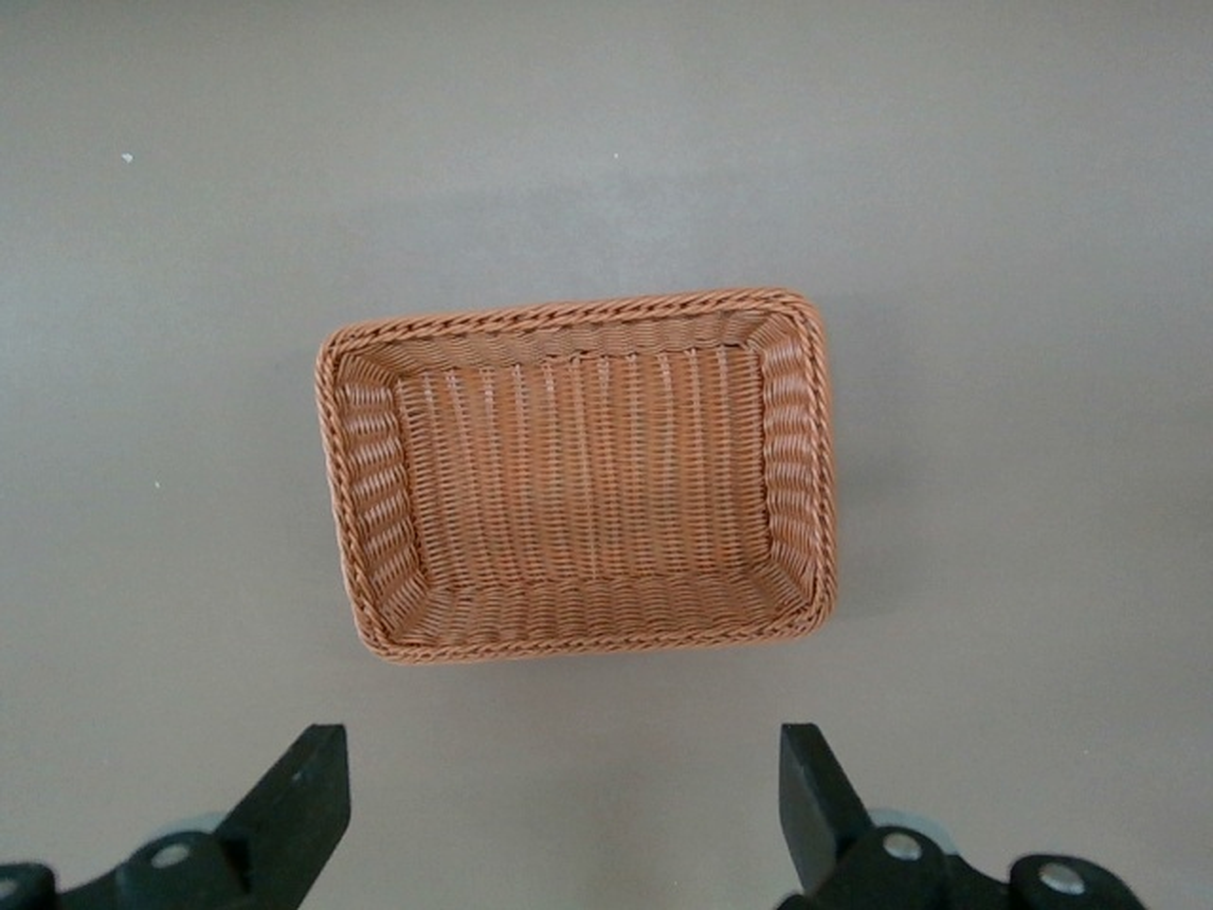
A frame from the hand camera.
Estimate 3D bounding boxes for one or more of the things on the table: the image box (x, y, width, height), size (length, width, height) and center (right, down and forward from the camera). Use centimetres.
1. brown wicker basket: [317, 288, 519, 376]; [33.9, 24.4, 5.8]; [-1.8, 1.6, 53.1] cm

